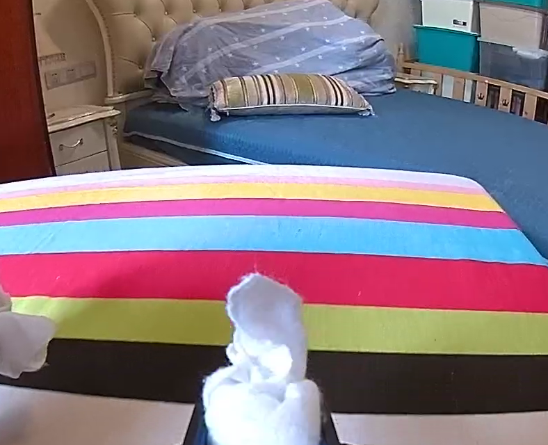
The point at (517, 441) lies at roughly 0.163 m from the camera.
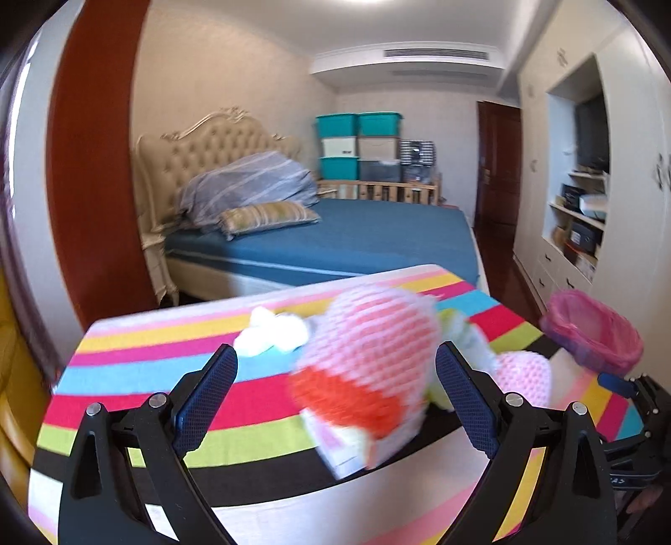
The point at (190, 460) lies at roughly 0.173 m from the camera.
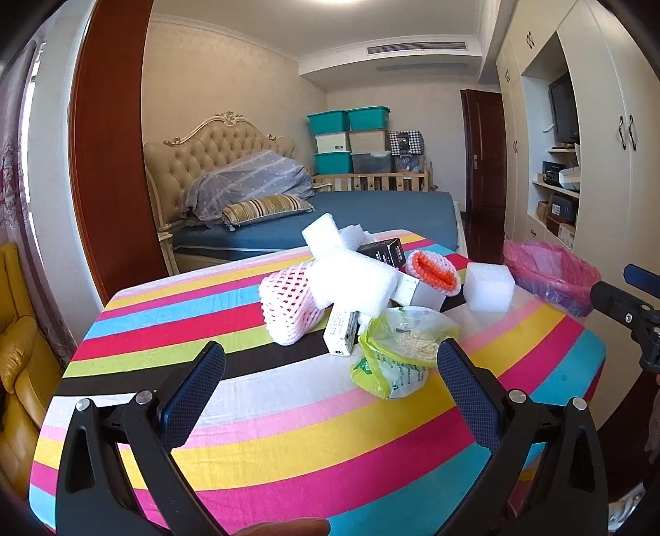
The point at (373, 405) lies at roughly 0.207 m from the camera.
